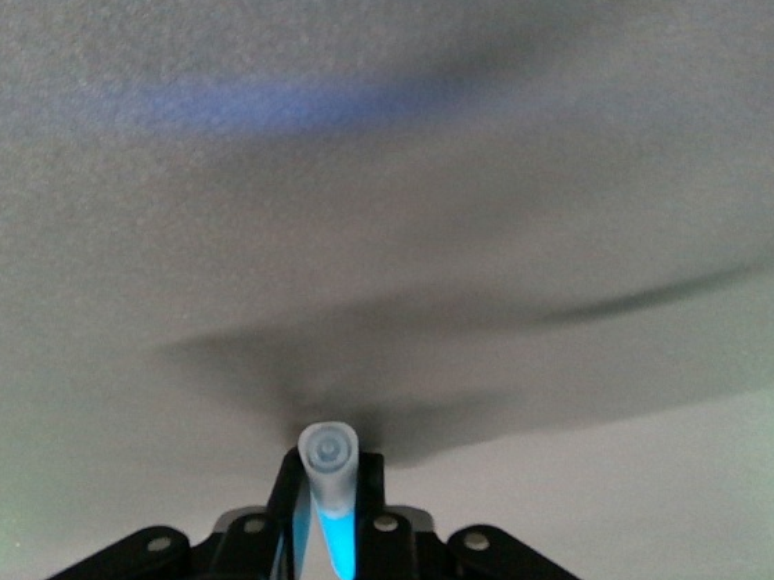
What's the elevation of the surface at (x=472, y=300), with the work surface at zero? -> ~0.0 centimeters
